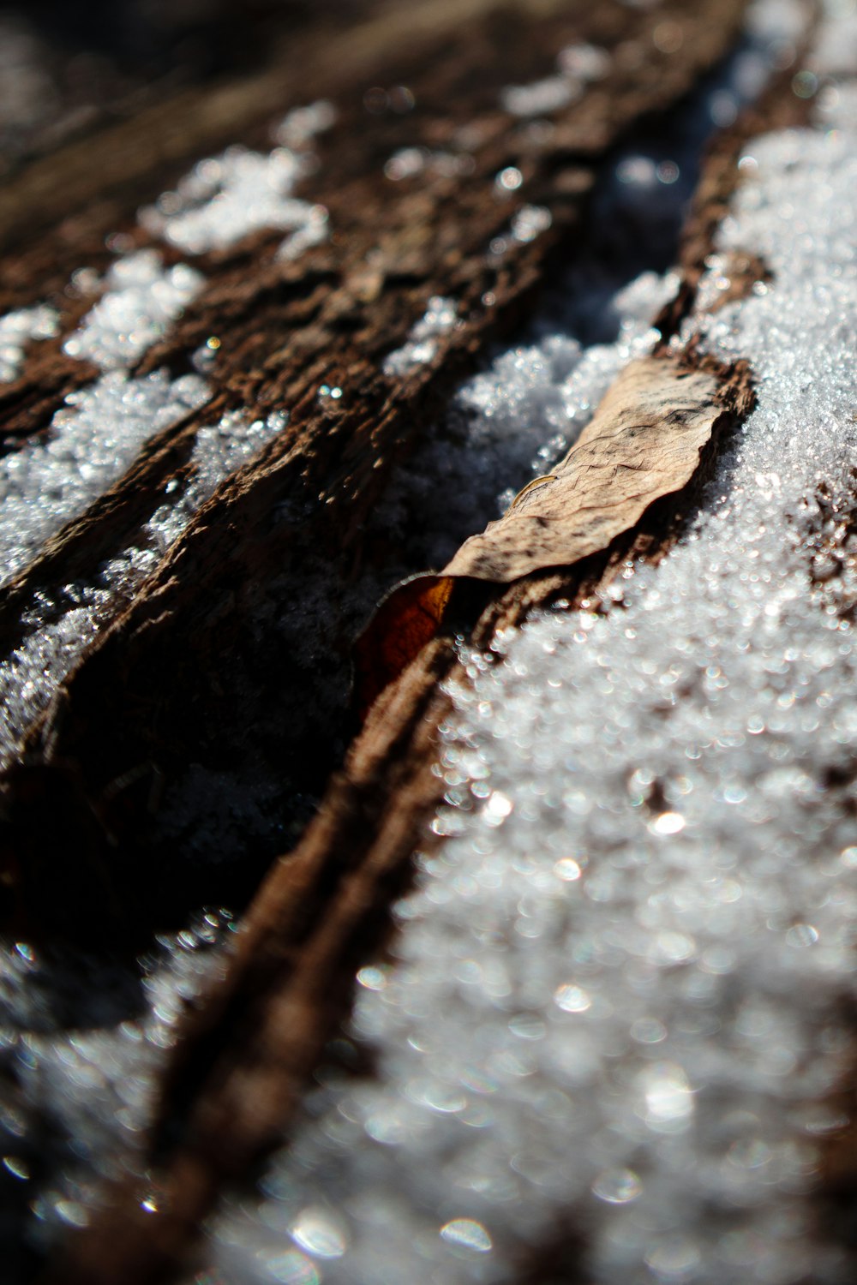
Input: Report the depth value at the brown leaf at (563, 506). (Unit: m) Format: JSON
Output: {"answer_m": 0.106}
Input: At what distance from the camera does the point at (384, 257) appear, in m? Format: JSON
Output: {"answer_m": 0.143}
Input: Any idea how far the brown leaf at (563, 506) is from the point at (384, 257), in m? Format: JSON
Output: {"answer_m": 0.055}
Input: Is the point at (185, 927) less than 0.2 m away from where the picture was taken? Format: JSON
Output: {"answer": true}
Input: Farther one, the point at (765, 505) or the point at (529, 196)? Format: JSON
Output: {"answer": "point at (529, 196)"}
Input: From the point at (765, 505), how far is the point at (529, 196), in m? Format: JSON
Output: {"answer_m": 0.071}
